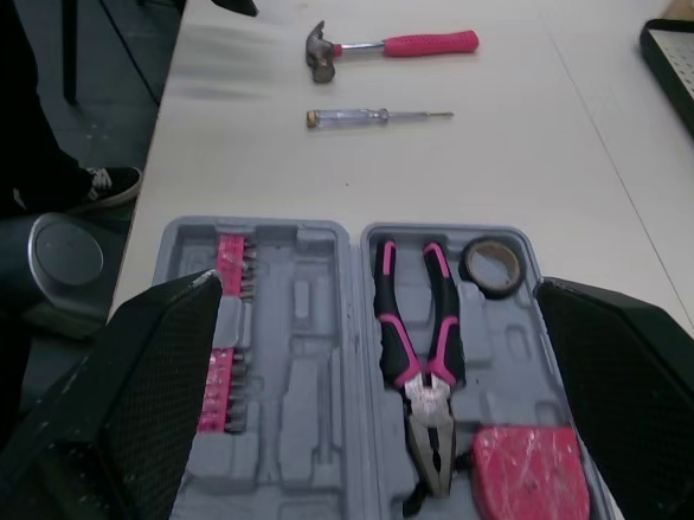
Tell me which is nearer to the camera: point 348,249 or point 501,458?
point 501,458

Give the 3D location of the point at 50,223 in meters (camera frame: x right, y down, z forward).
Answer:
(-0.240, -0.030, 0.372)

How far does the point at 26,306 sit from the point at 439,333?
310 mm

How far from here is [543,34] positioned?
20.37 inches

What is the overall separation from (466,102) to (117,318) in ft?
1.38

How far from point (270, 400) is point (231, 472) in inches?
1.60

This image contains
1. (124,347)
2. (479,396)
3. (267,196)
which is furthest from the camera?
(267,196)

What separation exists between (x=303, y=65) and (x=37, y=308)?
12.00 inches

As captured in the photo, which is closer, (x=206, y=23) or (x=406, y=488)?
(x=406, y=488)

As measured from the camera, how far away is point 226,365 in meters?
0.26

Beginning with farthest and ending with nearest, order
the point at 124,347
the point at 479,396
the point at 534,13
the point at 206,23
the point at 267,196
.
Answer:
1. the point at 534,13
2. the point at 206,23
3. the point at 267,196
4. the point at 479,396
5. the point at 124,347

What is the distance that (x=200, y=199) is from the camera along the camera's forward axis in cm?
33.8

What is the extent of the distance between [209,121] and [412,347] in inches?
9.83

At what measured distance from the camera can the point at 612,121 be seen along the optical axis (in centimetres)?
45.4

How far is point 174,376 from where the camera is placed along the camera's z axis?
0.247ft

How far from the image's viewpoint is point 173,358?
0.07 m

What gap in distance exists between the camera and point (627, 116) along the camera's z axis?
463 mm

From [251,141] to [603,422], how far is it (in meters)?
0.34

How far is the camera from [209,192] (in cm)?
34.2

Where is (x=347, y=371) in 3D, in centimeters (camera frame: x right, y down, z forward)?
(0.0, 6.4, 26.7)

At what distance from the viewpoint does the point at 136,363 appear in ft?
0.20

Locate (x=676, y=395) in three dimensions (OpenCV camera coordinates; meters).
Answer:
(0.043, 0.018, 0.060)
